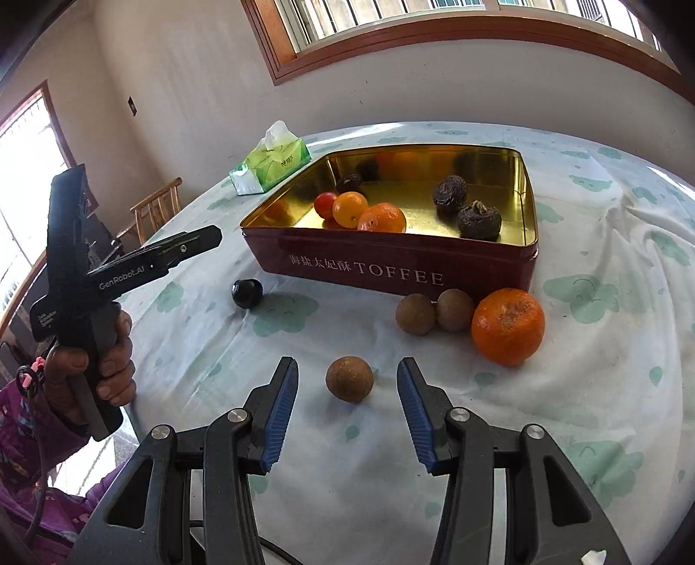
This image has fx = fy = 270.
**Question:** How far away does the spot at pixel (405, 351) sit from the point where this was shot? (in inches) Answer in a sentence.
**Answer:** From the lens, the spot at pixel (405, 351) is about 5.9in away.

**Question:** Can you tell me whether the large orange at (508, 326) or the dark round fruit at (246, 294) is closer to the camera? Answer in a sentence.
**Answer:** The nearer to the camera, of the large orange at (508, 326) and the dark round fruit at (246, 294), is the large orange.

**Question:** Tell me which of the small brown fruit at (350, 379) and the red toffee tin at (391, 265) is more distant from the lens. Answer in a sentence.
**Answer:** Given the small brown fruit at (350, 379) and the red toffee tin at (391, 265), the farther one from the lens is the red toffee tin.

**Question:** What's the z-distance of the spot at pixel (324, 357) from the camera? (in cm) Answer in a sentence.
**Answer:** In this image, the depth of the spot at pixel (324, 357) is roughly 16.4cm.

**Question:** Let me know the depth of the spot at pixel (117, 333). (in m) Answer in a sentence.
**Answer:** Seen from the camera, the spot at pixel (117, 333) lies at a depth of 0.155m.

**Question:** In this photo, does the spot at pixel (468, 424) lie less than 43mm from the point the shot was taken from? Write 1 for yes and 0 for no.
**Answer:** 0

